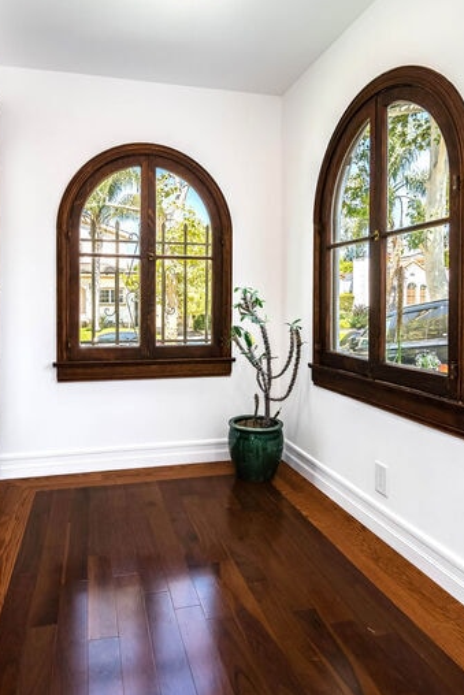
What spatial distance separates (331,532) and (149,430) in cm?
136

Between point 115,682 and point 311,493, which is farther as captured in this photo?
point 311,493

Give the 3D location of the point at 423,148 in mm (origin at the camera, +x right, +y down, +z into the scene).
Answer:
(839, -881, 2052)

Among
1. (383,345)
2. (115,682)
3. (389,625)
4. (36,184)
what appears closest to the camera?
(115,682)

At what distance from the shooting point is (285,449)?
3348 millimetres

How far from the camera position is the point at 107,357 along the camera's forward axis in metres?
3.02

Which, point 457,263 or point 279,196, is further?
point 279,196

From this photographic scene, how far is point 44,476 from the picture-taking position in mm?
2922

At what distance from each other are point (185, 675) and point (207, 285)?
7.54 ft

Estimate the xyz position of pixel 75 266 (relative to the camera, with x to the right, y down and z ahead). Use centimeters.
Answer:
(-103, -54, 293)

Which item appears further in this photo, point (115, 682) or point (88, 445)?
point (88, 445)

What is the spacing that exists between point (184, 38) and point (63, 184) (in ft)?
3.70

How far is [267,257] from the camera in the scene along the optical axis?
3.34 meters

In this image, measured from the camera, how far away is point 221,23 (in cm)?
237

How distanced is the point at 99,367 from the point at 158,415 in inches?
20.6

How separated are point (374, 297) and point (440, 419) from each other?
0.70 m

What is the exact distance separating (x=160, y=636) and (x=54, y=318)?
6.51 feet

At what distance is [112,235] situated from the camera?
9.83ft

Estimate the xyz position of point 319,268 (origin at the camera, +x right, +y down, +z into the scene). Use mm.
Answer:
(539, -495, 2891)

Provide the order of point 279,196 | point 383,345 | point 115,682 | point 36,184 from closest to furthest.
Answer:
1. point 115,682
2. point 383,345
3. point 36,184
4. point 279,196

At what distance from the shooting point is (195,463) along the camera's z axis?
10.6 feet

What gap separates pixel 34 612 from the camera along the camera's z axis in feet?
5.56

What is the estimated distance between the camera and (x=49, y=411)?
2.94 meters
